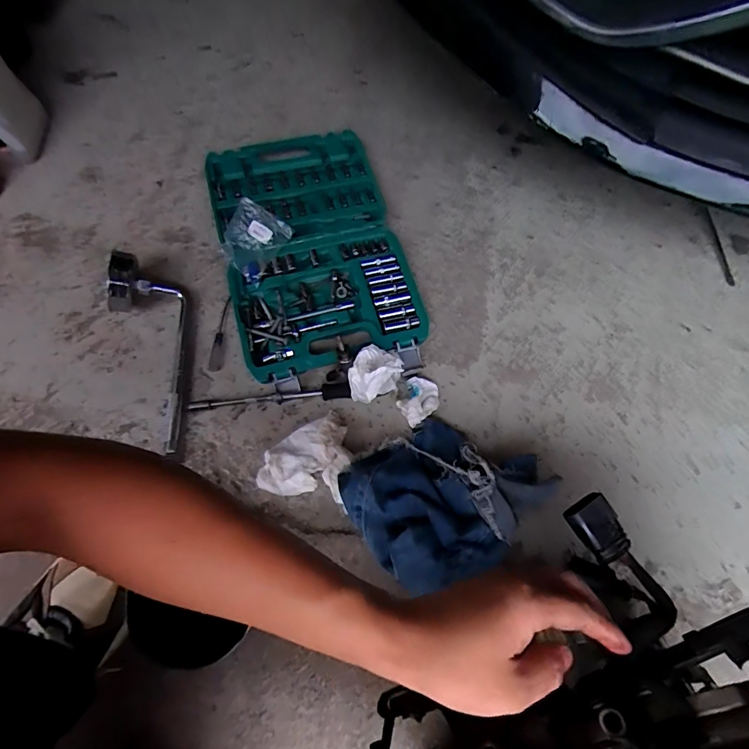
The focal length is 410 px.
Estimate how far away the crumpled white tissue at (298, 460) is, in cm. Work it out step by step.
Edge pixels: (331, 410), (313, 491)
Actual size across the line of sight ≈ 10.2 cm
Size in the image = √((331 − 313)² + (491 − 410)²) = 83 px
Distance = focal length × actual size ÷ size in the image = 410 × 10.2 ÷ 83 = 50.4 cm
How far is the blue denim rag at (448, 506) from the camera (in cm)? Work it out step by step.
Edge pixels: (369, 550), (535, 455)
Actual size across the line of sight ≈ 22.4 cm
Size in the image = √((535 − 369)² + (550 − 455)²) = 191 px
Distance = focal length × actual size ÷ size in the image = 410 × 22.4 ÷ 191 = 48.1 cm
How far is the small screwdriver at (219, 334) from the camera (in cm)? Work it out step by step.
Edge pixels: (229, 296), (212, 372)
Actual size across the line of sight ≈ 10.6 cm
Size in the image = √((229 − 212)² + (372 − 296)²) = 78 px
Distance = focal length × actual size ÷ size in the image = 410 × 10.6 ÷ 78 = 55.7 cm
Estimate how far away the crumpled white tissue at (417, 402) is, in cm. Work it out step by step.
Edge pixels: (401, 413), (436, 384)
Actual size across the line of sight ≈ 5.8 cm
Size in the image = √((436 − 401)² + (413 − 384)²) = 45 px
Distance = focal length × actual size ÷ size in the image = 410 × 5.8 ÷ 45 = 52.8 cm
